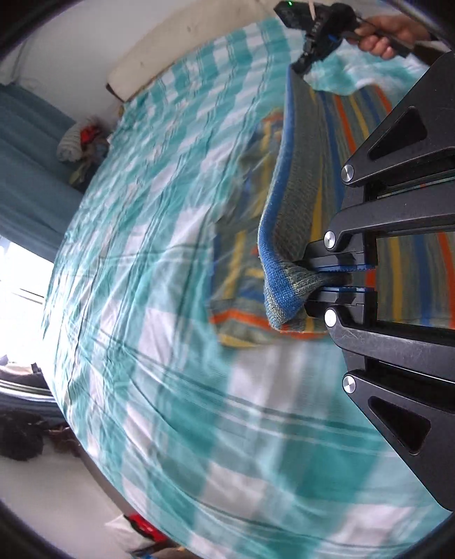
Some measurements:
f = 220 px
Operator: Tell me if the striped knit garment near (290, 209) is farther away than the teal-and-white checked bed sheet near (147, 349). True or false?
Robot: false
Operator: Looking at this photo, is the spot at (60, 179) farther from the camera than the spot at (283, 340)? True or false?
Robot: true
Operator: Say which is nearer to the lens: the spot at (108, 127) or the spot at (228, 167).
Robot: the spot at (228, 167)
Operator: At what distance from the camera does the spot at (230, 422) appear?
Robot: 18.9 cm
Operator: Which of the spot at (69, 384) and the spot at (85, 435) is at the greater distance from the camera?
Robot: the spot at (69, 384)
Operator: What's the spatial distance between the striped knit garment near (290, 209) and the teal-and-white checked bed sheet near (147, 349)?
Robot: 26.7 cm
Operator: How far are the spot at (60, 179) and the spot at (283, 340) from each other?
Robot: 231.9 cm
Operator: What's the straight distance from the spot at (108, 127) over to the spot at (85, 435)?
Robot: 243.2 cm
